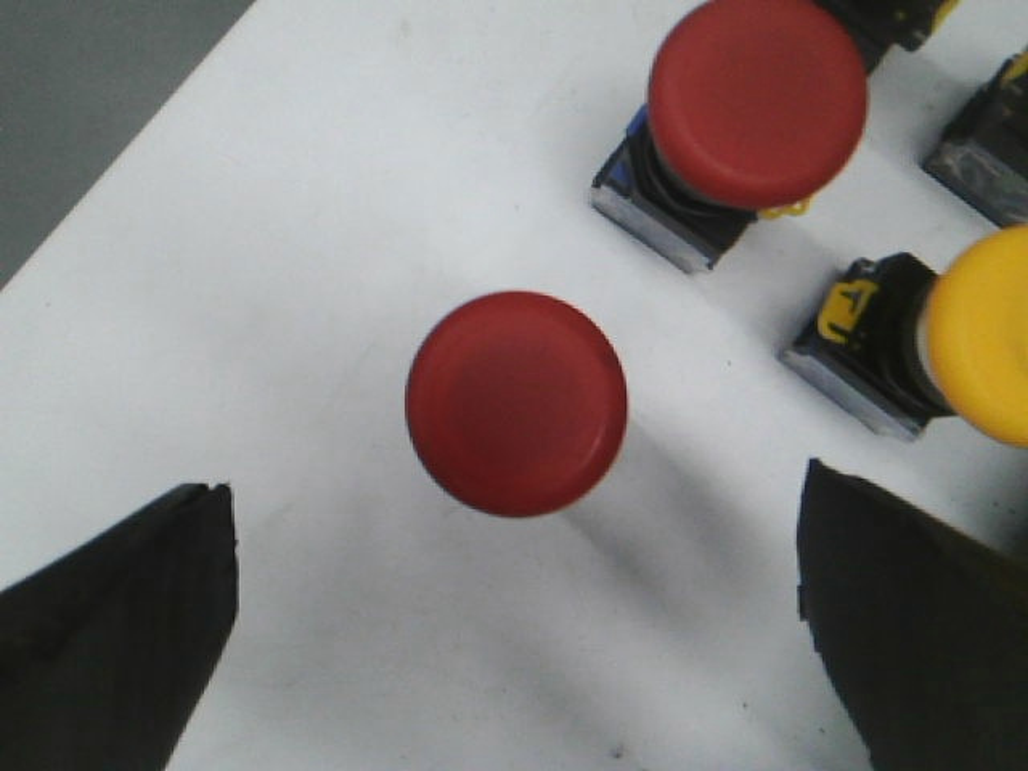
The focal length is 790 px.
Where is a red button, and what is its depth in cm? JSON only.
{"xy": [516, 386], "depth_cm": 13.4}
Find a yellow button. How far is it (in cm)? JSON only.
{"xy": [975, 322], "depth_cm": 13.6}
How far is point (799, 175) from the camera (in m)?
0.137
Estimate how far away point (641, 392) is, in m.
0.208
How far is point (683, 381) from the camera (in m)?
0.208
